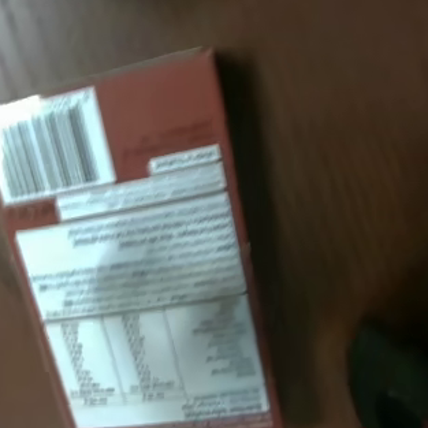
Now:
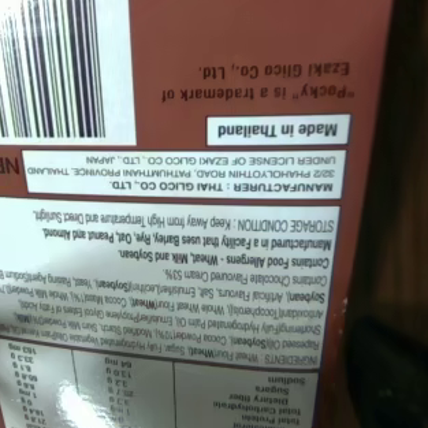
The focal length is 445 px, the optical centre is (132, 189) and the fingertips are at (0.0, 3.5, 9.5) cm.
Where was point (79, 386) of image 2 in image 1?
[110, 342]
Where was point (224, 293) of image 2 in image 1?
[181, 255]
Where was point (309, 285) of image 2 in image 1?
[225, 239]
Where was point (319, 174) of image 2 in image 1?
[212, 176]
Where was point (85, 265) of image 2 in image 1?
[101, 258]
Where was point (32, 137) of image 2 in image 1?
[60, 188]
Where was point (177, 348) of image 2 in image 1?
[163, 298]
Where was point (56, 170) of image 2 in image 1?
[76, 203]
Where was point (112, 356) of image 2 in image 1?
[126, 314]
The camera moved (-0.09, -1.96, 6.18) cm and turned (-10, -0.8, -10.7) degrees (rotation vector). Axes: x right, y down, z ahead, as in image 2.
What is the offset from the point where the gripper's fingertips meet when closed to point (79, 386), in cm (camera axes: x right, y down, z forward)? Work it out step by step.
In image 1: (110, 342)
Lens distortion: small
Without the rotation = (110, 342) rotated by (10, 0.8, 10.7) degrees = (97, 254)
Shift in y = 254 − 386 = -132 px
Pixels from centre = 254 − 189 = 65 px
Depth = (focal length × move down − pixels from centre × move ahead) ÷ shift = (445 × (-1.96) − 65 × 6.18) ÷ (-132) = (-872.2 − 401.7) ÷ (-132) = -1273.9 ÷ (-132) = 9.7 cm
Right of the camera = (x − centre x) × depth ÷ focal length = (79 − 132) × 9.7 ÷ 445 = -1.2 cm
Down from the camera = (y − centre y) × depth ÷ focal length = (386 − 189) × 9.7 ÷ 445 = 4.3 cm
From the fingertips = (right, down, depth) − fingertips = (-1.2, 4.3, 9.7) − (0.0, 3.5, 9.5) = (-1.2, 0.8, 0.2) cm
Between the fingers? yes
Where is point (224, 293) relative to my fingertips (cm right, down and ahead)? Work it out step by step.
In image 1: (181, 255)
Lens distortion: small
Without the rotation = (181, 255) rotated by (10, 0.8, 10.7) degrees = (181, 186)
Shift in y = 186 − 293 = -107 px
Pixels from centre = 186 − 189 = -3 px
Depth = (focal length × move down − pixels from centre × move ahead) ÷ shift = (445 × (-1.96) − (-3) × 6.18) ÷ (-107) = (-872.2 − (-18.54)) ÷ (-107) = -853.66 ÷ (-107) = 8.0 cm
Right of the camera = (x − centre x) × depth ÷ focal length = (224 − 132) × 8.0 ÷ 445 = 1.7 cm
Down from the camera = (y − centre y) × depth ÷ focal length = (293 − 189) × 8.0 ÷ 445 = 1.9 cm
From the fingertips = (right, down, depth) − fingertips = (1.7, 1.9, 8.0) − (0.0, 3.5, 9.5) = (1.7, -1.6, -1.5) cm
Between the fingers? no
